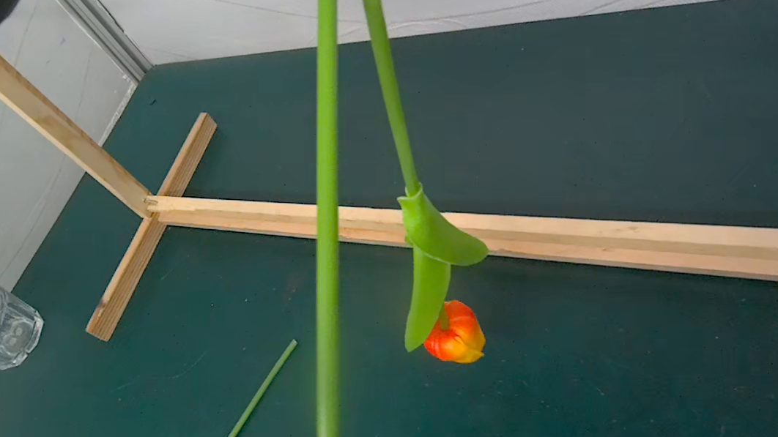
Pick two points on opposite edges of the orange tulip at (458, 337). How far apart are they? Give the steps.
Real size ≈ 3.7 cm
Edge pixels: (447, 361), (472, 312)
Size in pixels = sqrt((472 - 447)^2 + (361 - 312)^2) = 55 px
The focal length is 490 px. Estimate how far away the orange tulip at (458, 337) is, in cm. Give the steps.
Depth = focal length * real size / size in pixels = 490 * 3.7 / 55 = 33.0 cm
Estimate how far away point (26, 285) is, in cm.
62.3
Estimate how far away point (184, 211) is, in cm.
51.5
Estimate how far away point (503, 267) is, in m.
0.378
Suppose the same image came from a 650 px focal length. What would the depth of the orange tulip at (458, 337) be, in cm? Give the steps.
Depth = focal length * real size / size in pixels = 650 * 3.7 / 55 = 43.7 cm
